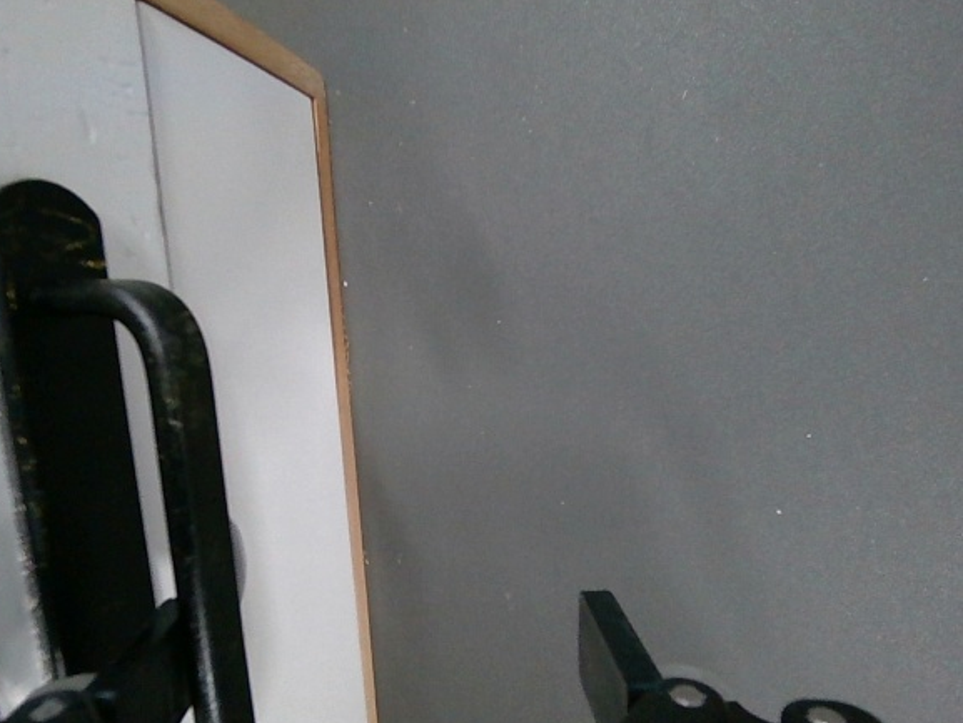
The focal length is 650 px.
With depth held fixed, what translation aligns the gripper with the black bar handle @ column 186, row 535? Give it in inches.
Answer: Left 1.6 inches, up 1.4 inches
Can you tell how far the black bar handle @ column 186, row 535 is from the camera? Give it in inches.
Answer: Approximately 5.2 inches
